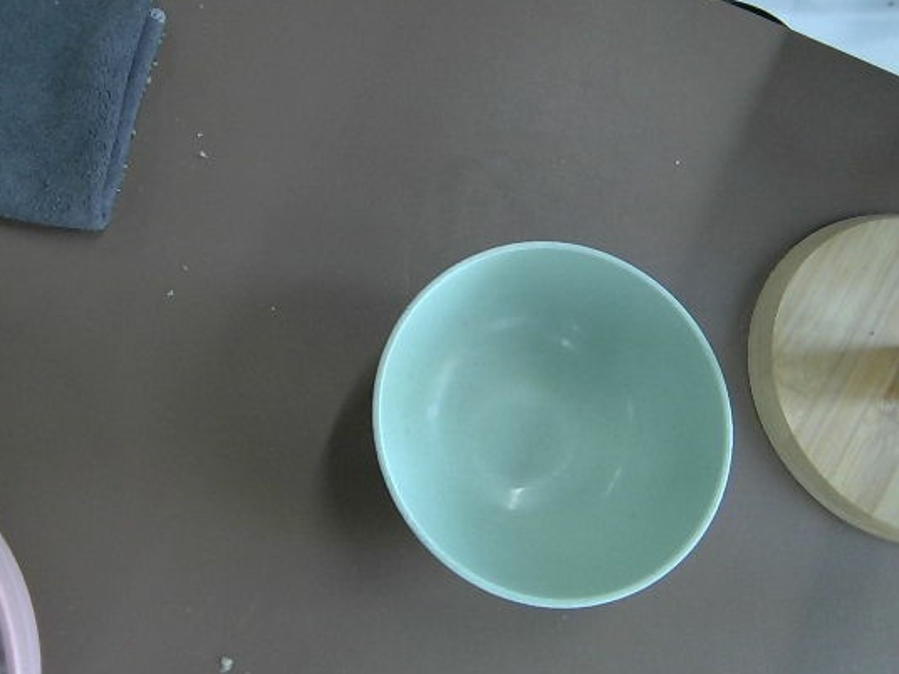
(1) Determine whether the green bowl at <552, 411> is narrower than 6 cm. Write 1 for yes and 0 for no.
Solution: 0
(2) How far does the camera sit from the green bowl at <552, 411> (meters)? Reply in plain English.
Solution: Along the camera's viewing axis, the green bowl at <552, 411> is 0.336 m out.
